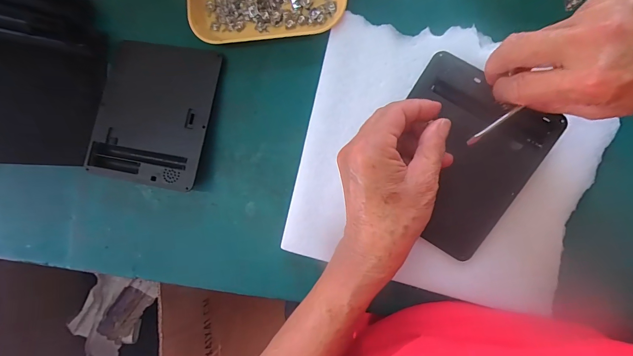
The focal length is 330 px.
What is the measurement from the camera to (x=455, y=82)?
263mm

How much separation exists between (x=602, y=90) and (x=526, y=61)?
4.4 centimetres

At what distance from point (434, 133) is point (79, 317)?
97.7cm

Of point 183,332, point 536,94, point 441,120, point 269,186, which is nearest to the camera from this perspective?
point 536,94

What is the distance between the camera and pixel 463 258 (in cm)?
27.3

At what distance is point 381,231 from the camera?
21.4cm

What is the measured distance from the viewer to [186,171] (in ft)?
0.998

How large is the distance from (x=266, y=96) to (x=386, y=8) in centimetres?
13.1

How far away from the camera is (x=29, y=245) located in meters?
0.352

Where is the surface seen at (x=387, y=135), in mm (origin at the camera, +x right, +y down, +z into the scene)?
(46, -27, 215)

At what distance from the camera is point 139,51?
325mm

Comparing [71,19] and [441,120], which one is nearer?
[441,120]

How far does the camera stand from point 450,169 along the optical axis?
0.274m

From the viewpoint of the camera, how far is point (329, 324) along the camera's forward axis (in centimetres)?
22.5

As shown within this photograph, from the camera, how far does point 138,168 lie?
0.308 m

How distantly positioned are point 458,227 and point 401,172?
95mm

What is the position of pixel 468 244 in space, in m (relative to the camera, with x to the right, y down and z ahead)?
(0.124, 0.054, 0.271)

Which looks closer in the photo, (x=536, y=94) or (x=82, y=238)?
(x=536, y=94)

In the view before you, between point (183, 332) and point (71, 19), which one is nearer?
point (71, 19)

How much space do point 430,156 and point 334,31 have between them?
145mm

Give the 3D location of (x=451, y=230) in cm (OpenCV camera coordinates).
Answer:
(11.2, 4.3, 27.5)

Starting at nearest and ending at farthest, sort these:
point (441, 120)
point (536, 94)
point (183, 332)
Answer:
1. point (536, 94)
2. point (441, 120)
3. point (183, 332)

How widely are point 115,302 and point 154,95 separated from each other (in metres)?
0.739
